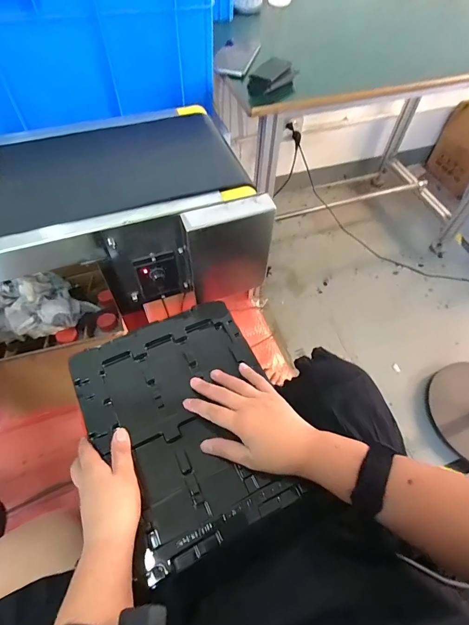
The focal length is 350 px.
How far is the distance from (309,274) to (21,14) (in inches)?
43.58

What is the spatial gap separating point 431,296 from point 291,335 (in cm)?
61.3

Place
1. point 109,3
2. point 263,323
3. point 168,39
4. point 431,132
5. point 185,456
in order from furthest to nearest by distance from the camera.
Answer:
point 431,132, point 263,323, point 168,39, point 109,3, point 185,456

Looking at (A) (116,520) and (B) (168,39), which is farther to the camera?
(B) (168,39)

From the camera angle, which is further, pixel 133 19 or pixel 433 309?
pixel 433 309

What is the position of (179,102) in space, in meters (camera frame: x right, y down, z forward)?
(-0.112, -0.424, 0.703)

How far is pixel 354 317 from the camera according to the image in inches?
52.18

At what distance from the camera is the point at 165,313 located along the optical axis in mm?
897

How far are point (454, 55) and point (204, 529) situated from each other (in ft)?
4.494

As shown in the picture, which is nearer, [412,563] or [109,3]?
[412,563]

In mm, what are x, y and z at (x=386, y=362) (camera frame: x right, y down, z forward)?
(536, 176, 1227)

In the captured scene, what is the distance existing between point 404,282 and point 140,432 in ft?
4.274

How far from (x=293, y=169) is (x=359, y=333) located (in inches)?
28.82

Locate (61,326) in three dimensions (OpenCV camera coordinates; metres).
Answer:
(-0.419, 0.033, 0.844)

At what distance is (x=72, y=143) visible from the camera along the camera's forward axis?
2.113 ft

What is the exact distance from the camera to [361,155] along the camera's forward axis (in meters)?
1.557

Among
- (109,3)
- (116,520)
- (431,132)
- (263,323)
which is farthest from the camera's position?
(431,132)

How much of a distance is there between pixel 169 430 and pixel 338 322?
100.2 centimetres

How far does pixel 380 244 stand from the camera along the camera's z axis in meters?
1.406

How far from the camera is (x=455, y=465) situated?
103.2cm

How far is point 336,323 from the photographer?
1292mm

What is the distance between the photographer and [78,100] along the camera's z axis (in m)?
0.646

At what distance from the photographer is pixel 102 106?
0.660 m
